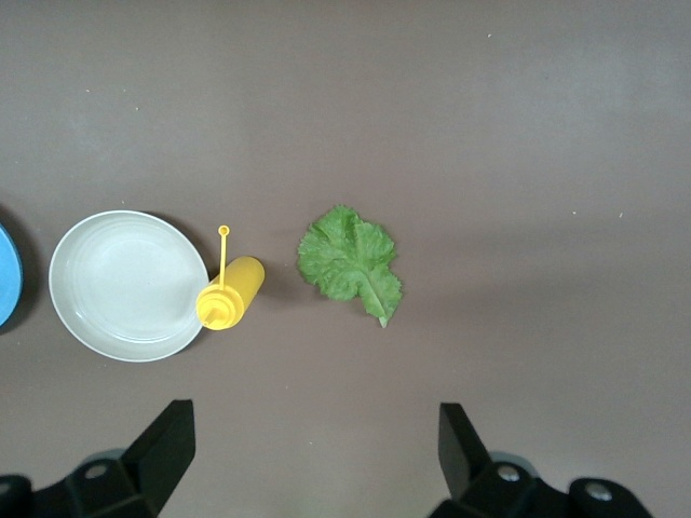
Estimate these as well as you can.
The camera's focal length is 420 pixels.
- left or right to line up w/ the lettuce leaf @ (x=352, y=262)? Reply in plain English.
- To reach the lettuce leaf @ (x=352, y=262), the hand has to go right.
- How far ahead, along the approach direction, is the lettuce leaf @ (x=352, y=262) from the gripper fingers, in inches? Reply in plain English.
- The approach-axis offset between the TCP and the lettuce leaf @ (x=352, y=262) is 14.9 in.
